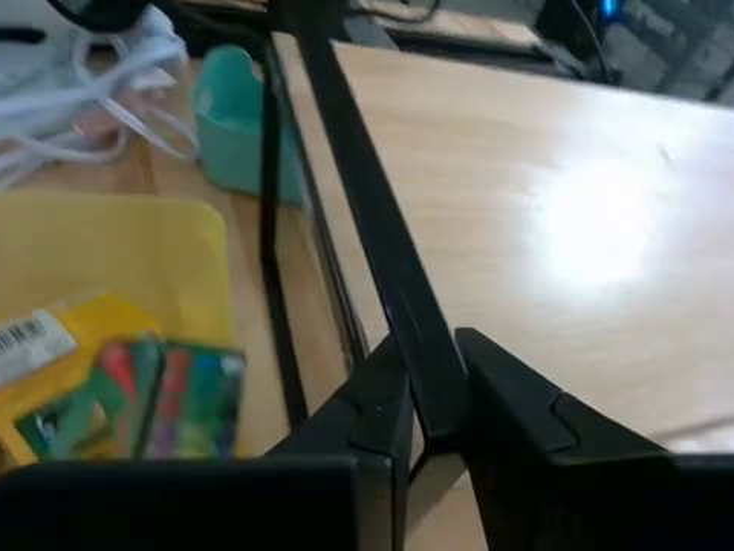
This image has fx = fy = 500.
<question>Report the point-to-point distance between the thin black bar at pixel (354,199) and the point at (14,283). Roughly is fine. Spell it out.</question>
<answer>Twenty-two centimetres</answer>
<question>Report the point-to-point distance between the point at (662,196) and the point at (708,189). Roughly is fine. Spell it out.</question>
<answer>Four centimetres</answer>
<question>Report the point-to-point distance between the point at (442,481) and the point at (75,239). Roughly is fine. Spell it out.</question>
<answer>Twenty-three centimetres</answer>
<question>Report the point-to-point distance between the point at (705,35) and the point at (20,328). Roughly is fine. Spell it out.</question>
<answer>Three hundred forty-two centimetres</answer>
